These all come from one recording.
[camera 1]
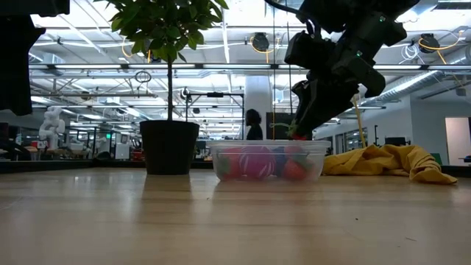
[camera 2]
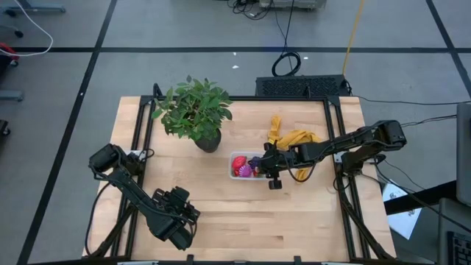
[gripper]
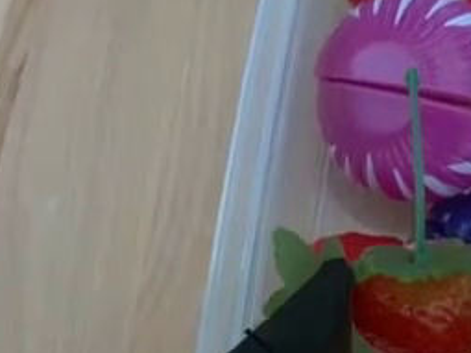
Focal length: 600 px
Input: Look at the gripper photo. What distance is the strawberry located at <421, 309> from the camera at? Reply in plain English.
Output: Close to 9.1 centimeters.
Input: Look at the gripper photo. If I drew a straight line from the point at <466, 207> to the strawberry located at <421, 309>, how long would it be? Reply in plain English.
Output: About 5.8 centimeters, straight-line.
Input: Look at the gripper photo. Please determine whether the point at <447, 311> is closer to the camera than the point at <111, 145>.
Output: Yes.
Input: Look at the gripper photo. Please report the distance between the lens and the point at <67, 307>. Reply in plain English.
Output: It's about 17.5 centimeters away.
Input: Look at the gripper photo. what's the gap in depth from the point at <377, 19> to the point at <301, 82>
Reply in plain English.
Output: That's about 4.3 centimeters.
